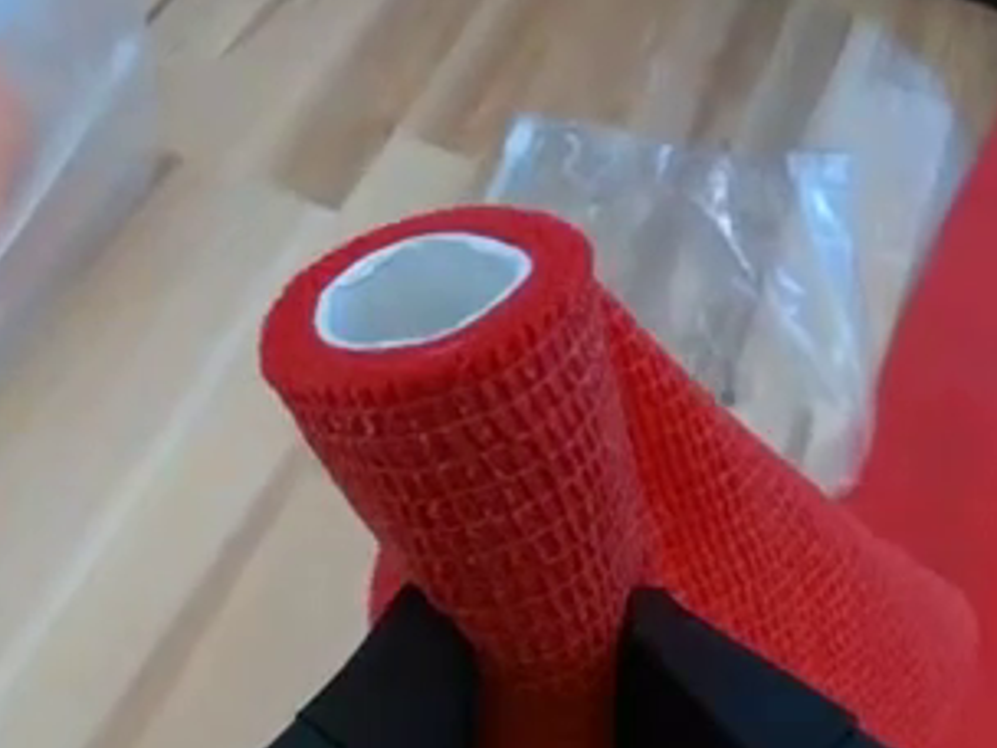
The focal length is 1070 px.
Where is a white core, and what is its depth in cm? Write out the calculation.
Position in the image: (427, 296)
Edges: (315, 324), (527, 254)
Span in pixels = sqrt((527 - 315)^2 + (324 - 254)^2) = 223 px
Actual span ≈ 2.0 cm
Depth = focal length * actual span / span in pixels = 1070 * 2.0 / 223 = 9.6 cm
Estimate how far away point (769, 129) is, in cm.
47.7
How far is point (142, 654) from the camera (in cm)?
34.2
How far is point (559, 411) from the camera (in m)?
0.086
